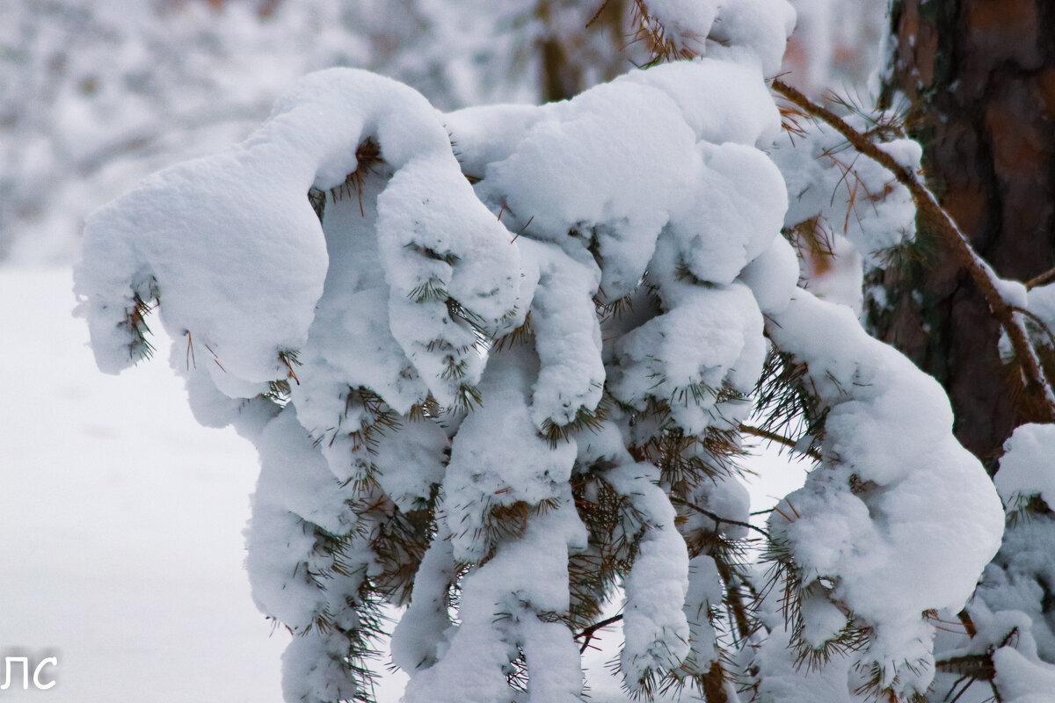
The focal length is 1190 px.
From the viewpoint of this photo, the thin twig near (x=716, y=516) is 1.32 m away.
